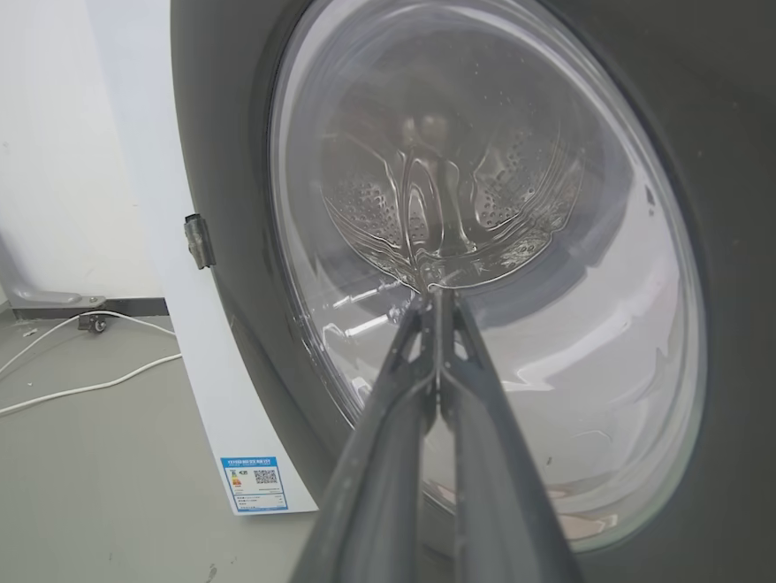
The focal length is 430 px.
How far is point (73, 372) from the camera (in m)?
0.91
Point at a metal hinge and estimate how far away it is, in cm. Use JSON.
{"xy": [200, 247], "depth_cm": 37.6}
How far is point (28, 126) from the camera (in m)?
0.87
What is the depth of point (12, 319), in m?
1.04
